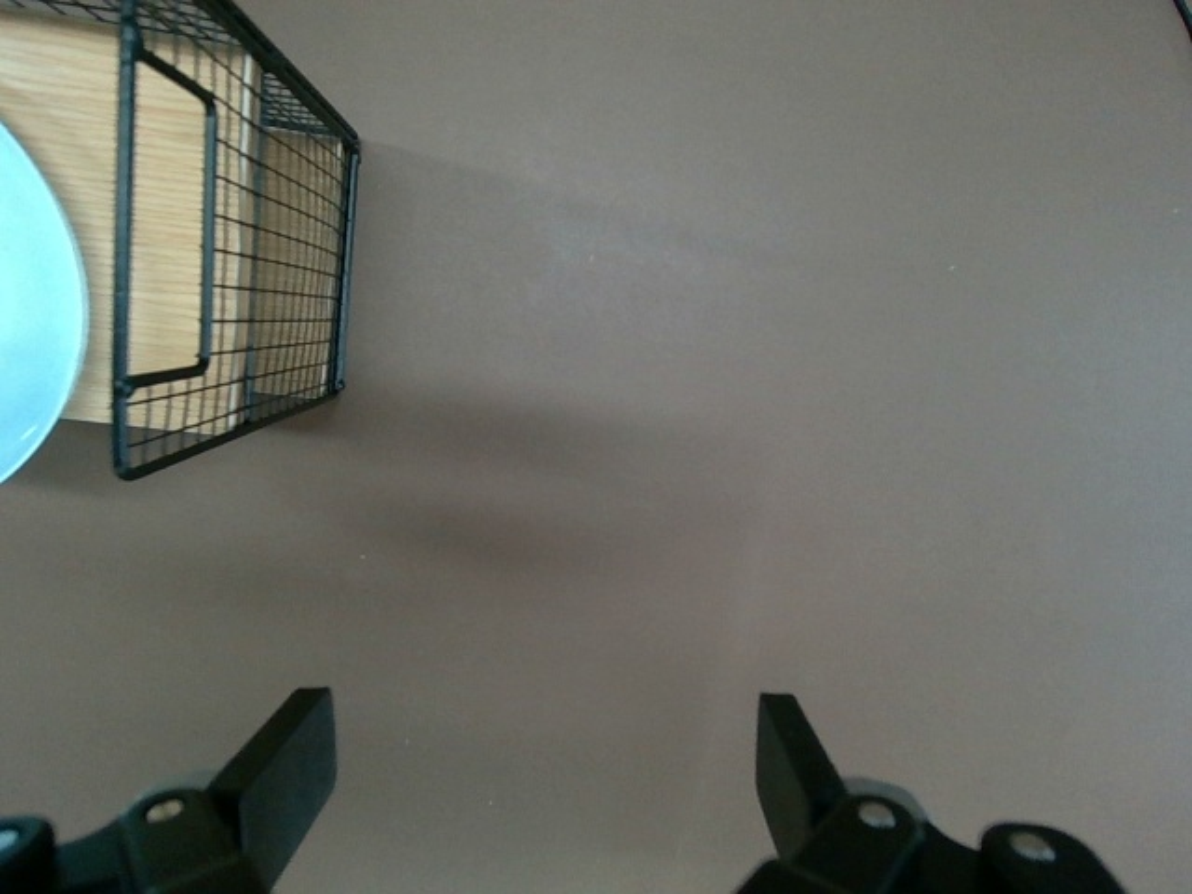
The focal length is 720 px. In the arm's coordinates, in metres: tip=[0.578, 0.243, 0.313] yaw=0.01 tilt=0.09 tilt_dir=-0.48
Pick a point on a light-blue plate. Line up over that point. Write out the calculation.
Light-blue plate: pixel (43, 278)
Spot straight below the gripper: (543, 466)
Error right in the picture ≈ -0.193 m
Error up in the picture ≈ 0.109 m
Picture right, in the arm's axes = (cos(yaw), sin(yaw)) = (cos(0.01), sin(0.01)) = (1.000, 0.010)
Picture up, in the arm's axes = (-sin(yaw), cos(yaw)) = (-0.010, 1.000)
Move = error right × picture right + error up × picture up = -0.193 × (1.000, 0.010) + 0.109 × (-0.010, 1.000) = (-0.194, 0.107) m
Target = tip + move = (0.578, 0.243) + (-0.194, 0.107) = (0.384, 0.350) m
Length of the move = √((-0.194)² + 0.107²) = 0.222 m
Already lined up (within 0.02 m)? 0.222 ≥ 0.02, so no
